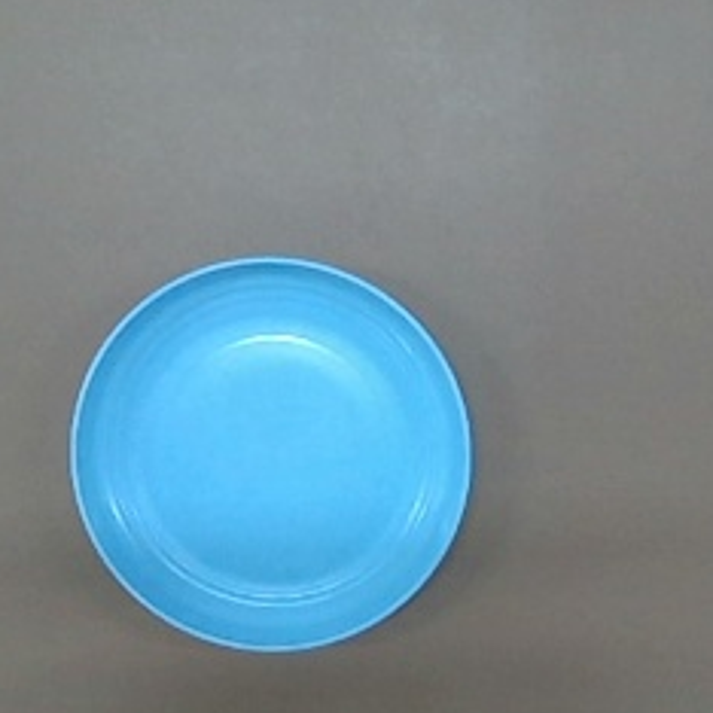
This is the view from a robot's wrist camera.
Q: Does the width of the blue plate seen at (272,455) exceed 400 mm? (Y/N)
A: N
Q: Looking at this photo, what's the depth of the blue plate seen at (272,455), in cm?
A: 61 cm
